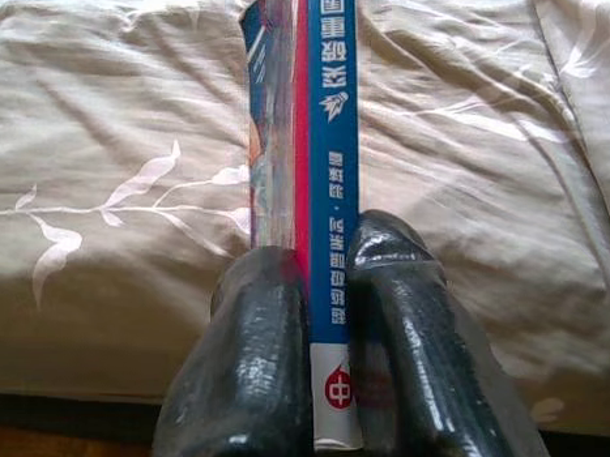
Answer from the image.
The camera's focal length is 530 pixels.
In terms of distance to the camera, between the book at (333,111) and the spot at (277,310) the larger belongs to the book at (333,111).
